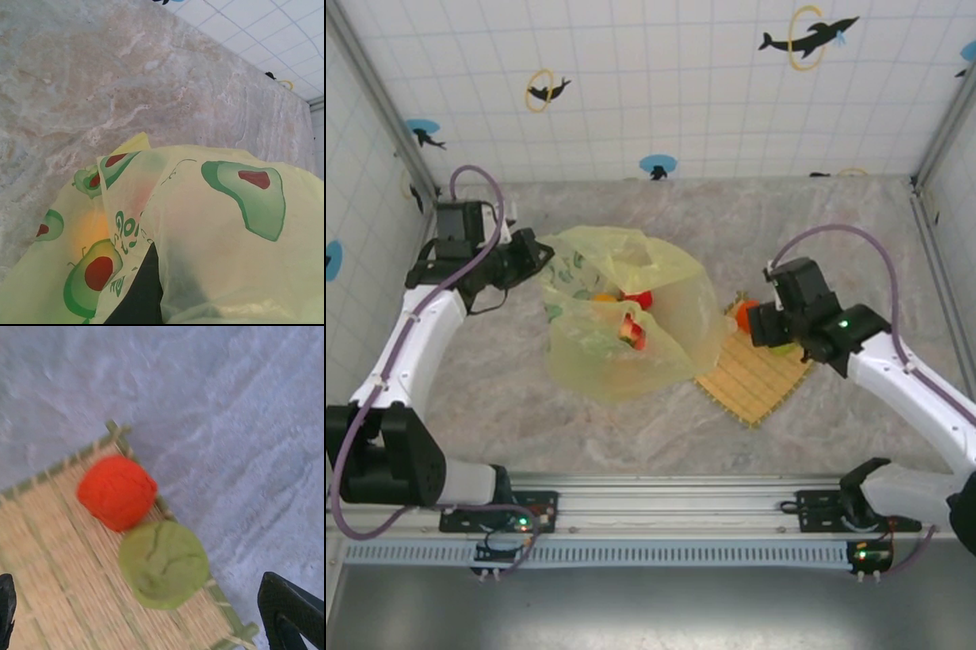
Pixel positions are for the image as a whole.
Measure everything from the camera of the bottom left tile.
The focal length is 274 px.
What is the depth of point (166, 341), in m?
0.311
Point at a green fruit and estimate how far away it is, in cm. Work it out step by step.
Position in the image: (164, 563)
Edge pixels: (143, 525), (185, 601)
Apparent span = sqrt((185 - 143)**2 + (601 - 525)**2) = 87 px
Real span ~ 6.1 cm
Distance = focal length * real span / apparent span = 274 * 6.1 / 87 = 19.2 cm
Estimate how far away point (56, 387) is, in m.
0.289
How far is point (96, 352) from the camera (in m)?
0.303
